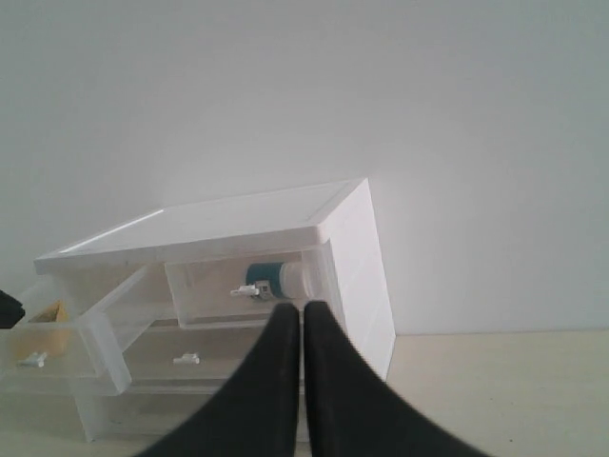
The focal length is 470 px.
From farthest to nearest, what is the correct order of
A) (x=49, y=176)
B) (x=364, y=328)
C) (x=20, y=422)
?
1. (x=49, y=176)
2. (x=20, y=422)
3. (x=364, y=328)

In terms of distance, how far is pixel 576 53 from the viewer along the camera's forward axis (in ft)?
1.756

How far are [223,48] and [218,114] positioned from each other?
0.300 ft

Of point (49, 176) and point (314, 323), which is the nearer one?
point (314, 323)

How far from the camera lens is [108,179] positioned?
0.768 meters

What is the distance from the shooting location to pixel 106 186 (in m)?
0.773

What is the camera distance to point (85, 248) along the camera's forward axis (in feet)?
1.798

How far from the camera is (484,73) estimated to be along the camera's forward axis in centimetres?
56.7

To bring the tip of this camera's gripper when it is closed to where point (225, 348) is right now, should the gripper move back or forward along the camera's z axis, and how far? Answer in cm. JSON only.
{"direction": "forward", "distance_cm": 38.2}

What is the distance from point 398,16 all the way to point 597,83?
0.240 metres

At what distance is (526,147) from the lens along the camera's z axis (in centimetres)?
57.7

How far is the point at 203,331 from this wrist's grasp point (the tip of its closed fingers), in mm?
412

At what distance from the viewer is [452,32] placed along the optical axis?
565 mm

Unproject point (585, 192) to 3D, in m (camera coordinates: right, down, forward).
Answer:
(0.341, -0.019, 0.572)

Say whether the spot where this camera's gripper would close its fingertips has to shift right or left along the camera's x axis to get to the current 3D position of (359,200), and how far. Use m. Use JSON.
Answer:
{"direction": "right", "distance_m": 0.071}

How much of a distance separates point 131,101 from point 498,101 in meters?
0.517

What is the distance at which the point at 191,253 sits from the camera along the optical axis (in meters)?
0.474

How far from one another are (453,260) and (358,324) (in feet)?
0.668

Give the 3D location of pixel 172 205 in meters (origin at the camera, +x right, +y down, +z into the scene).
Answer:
(-0.207, -0.006, 0.747)

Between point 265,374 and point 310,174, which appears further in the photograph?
point 310,174

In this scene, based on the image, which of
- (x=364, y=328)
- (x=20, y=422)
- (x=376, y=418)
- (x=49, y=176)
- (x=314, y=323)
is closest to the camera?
(x=376, y=418)

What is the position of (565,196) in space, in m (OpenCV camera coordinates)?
(0.321, -0.015, 0.579)

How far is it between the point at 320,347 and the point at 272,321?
0.016 meters

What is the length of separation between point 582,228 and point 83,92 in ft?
2.404

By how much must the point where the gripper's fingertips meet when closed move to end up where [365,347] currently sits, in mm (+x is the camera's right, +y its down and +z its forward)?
(71, 124, 408)

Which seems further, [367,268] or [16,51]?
[16,51]

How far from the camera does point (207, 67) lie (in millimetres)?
666
